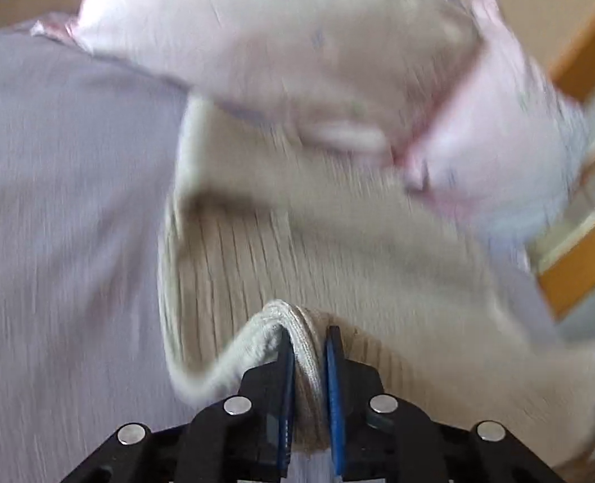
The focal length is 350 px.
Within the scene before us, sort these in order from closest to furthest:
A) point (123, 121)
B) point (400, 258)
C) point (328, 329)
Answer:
point (328, 329) → point (123, 121) → point (400, 258)

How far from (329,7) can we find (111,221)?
13.14 inches

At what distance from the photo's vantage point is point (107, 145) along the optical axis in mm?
254

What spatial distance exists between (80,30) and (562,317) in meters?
2.259

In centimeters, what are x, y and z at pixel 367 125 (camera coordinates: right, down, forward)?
(9.7, -16.4, 46.1)

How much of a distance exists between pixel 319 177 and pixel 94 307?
0.309 metres

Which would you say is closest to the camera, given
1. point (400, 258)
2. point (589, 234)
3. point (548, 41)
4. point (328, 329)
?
point (328, 329)

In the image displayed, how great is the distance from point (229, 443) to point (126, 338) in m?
0.130

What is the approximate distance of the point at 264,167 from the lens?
0.362 m

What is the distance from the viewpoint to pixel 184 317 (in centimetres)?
19.0

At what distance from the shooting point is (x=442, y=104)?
504 millimetres

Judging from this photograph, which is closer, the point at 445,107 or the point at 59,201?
the point at 59,201

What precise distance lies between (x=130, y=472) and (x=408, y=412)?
6.3 centimetres

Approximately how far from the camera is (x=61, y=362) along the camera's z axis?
13.7 centimetres

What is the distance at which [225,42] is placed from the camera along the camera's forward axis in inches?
13.48

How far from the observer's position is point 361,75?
407mm

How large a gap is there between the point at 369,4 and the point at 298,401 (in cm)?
43.4

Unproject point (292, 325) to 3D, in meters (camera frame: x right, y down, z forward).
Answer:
(-0.002, 0.027, 0.110)

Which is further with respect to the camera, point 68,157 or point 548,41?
point 548,41

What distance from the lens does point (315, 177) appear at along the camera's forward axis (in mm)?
414

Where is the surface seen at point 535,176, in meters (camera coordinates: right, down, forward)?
(0.445, -0.127, 0.533)

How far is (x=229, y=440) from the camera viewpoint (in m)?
0.067

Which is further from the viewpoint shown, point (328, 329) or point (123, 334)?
point (123, 334)
